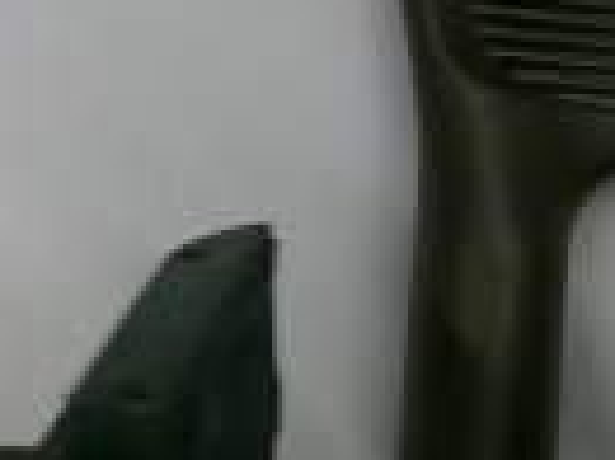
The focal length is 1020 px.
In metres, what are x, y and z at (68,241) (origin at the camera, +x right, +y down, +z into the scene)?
(-0.030, 0.002, 0.136)

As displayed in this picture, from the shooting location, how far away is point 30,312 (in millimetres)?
135

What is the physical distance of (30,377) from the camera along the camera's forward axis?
134mm

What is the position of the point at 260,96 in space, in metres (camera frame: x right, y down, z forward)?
(-0.006, -0.017, 0.135)

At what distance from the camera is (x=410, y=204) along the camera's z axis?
0.435 ft

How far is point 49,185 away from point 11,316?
17 mm

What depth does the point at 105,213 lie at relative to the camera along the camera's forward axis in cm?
13.6

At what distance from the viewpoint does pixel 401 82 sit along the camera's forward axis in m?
0.13

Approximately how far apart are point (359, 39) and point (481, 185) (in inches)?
1.17

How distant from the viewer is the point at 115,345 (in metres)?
0.08

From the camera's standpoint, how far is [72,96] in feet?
0.45

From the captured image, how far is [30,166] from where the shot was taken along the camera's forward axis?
0.14 m

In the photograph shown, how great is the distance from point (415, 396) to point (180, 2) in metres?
0.06

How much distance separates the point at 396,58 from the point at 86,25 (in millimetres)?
41

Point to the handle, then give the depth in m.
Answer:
[481,293], 0.116 m
